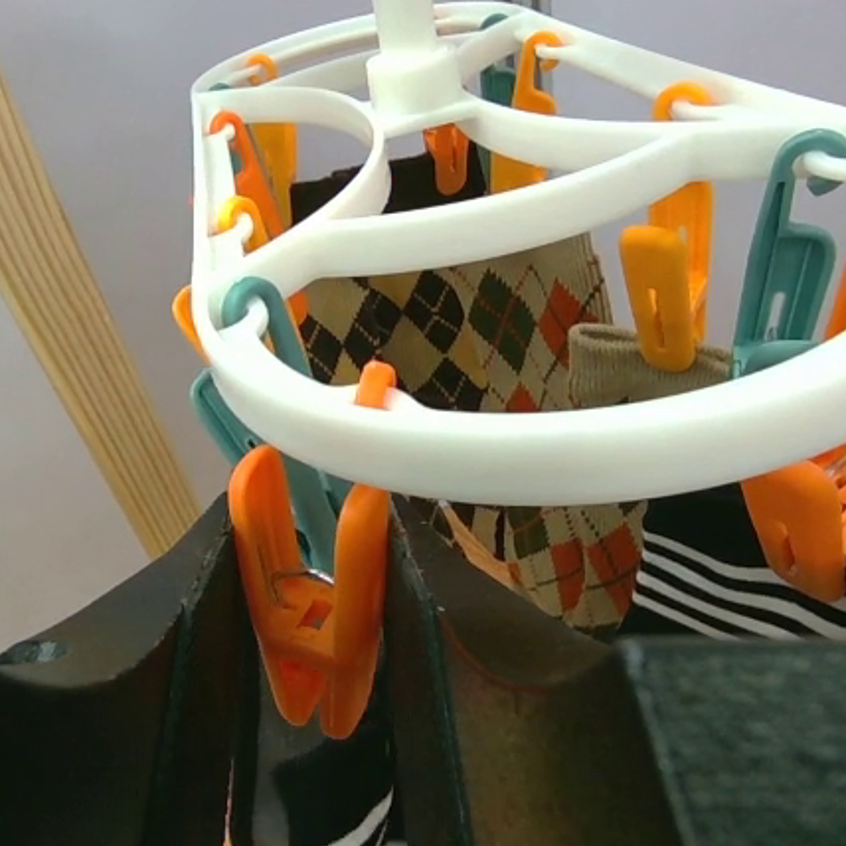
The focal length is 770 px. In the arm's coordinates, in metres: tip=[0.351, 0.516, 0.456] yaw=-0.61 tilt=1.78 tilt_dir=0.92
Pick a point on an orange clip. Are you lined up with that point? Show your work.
Orange clip: at (317, 627)
Going straight down, the gripper lands at: (313, 520)
Error right in the image ≈ 0.002 m
Error up in the image ≈ -0.031 m
Image right, in the arm's axes = (cos(yaw), sin(yaw)) = (cos(-0.61), sin(-0.61)) = (0.820, -0.573)
Image up, in the arm's axes = (-sin(yaw), cos(yaw)) = (0.573, 0.820)
Move = error right × image right + error up × image up = 0.002 × (0.820, -0.573) + (-0.031) × (0.573, 0.820) = (-0.016, -0.027) m
Goal = tip + move = (0.351, 0.516) + (-0.016, -0.027) = (0.335, 0.489) m
Distance to move = √((-0.016)² + (-0.027)²) = 0.031 m
Lined up (within 0.02 m)? 0.031 ≥ 0.02, so no
